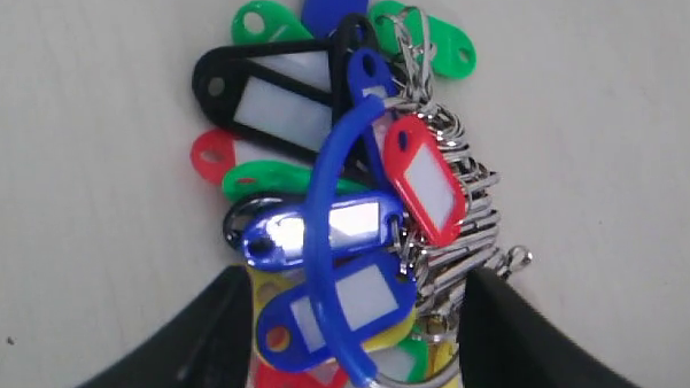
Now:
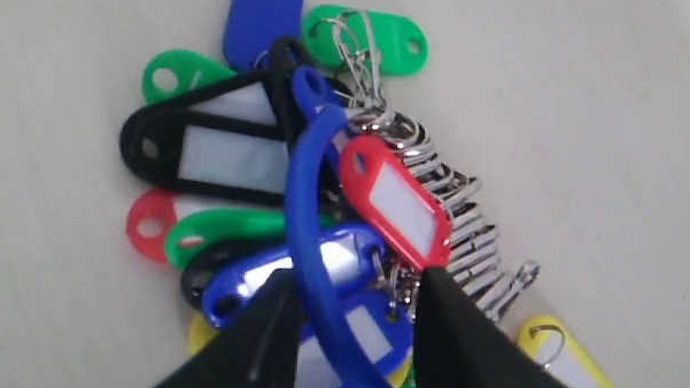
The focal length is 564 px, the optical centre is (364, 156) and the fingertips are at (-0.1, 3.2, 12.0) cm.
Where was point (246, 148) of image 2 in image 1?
[298, 107]
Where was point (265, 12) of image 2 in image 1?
out of view
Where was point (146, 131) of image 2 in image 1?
[214, 72]
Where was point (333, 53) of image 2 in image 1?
[392, 42]
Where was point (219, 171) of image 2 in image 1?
[271, 122]
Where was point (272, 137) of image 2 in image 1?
[324, 102]
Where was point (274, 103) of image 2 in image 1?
[332, 73]
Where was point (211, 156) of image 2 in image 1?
[266, 108]
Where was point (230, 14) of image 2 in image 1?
out of view
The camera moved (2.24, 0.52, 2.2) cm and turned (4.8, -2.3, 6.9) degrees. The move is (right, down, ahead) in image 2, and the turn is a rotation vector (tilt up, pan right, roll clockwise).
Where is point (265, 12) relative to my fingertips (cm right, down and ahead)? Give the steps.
Match in image 1: out of view, so can't triangulate
Depth by eye ≈ 17.0 cm
Right of the camera = (x − centre x) × depth / focal length = (265 − 364) × 17.0 / 564 = -3.0 cm
Down from the camera = (y − centre y) × depth / focal length = (12 − 156) × 17.0 / 564 = -4.3 cm
From the fingertips = (right, down, depth) − fingertips = (-3.0, -4.3, 17.0) − (-0.1, 3.2, 12.0) = (-2.9, -7.5, 5.0) cm
Is that point where the fingertips would close? no
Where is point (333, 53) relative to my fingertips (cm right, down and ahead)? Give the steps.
Match in image 1: (392, 42)
Lens distortion: small
Corrected for the turn = (392, 42) rotated by (-4.8, 2.3, -6.9) degrees = (403, 86)
Shift in x = 403 − 333 = 70 px
Pixels from centre = 403 − 364 = 39 px
Depth = (focal length × move right − pixels from centre × move ahead) / shift = (564 × 2.24 − 39 × 2.2) / 70 = (1263.36 − 85.8) / 70 = 1177.56 / 70 = 16.8 cm
Right of the camera = (x − centre x) × depth / focal length = (333 − 364) × 16.8 / 564 = -0.9 cm
Down from the camera = (y − centre y) × depth / focal length = (53 − 156) × 16.8 / 564 = -3.1 cm
From the fingertips = (right, down, depth) − fingertips = (-0.9, -3.1, 16.8) − (-0.1, 3.2, 12.0) = (-0.8, -6.3, 4.8) cm
Is that point where the fingertips would close? no
